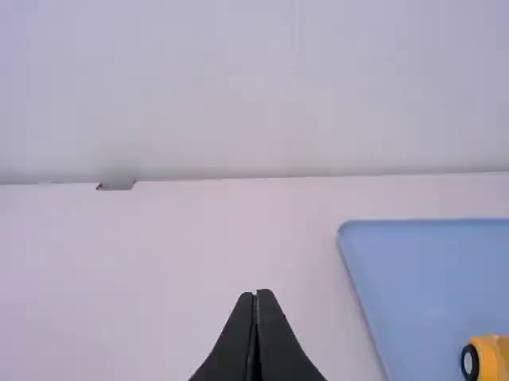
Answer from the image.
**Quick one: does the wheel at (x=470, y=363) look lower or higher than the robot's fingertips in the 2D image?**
Lower

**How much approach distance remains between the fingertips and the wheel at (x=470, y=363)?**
10.5 cm

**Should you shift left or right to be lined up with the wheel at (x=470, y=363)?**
Right

